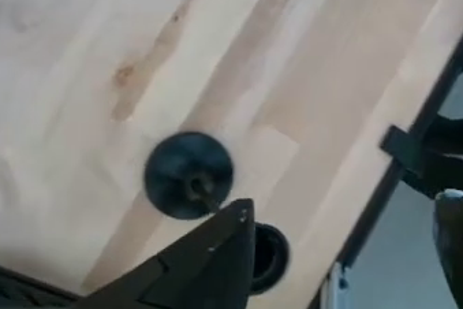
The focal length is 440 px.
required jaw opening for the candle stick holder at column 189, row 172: 6.7 cm
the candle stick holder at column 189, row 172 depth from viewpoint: 33.8 cm
